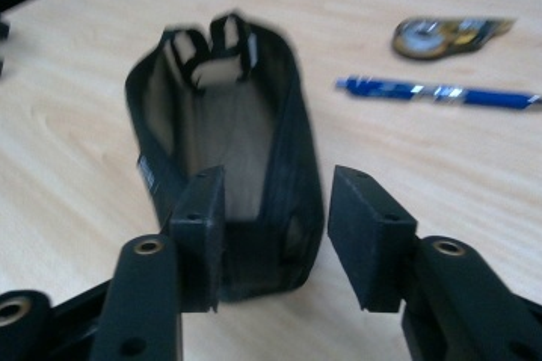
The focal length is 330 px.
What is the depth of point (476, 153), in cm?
21.5
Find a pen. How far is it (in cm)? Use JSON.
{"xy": [446, 92], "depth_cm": 24.0}
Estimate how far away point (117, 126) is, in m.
0.28
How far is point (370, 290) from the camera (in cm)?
7.8
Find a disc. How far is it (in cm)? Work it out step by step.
Location: (446, 35)
Opposite edges: (393, 38), (491, 38)
Size in pixels = 491 - 393 = 98 px
True size ~ 8.1 cm
Distance = focal length * true size / size in pixels = 330 * 8.1 / 98 = 27.3 cm
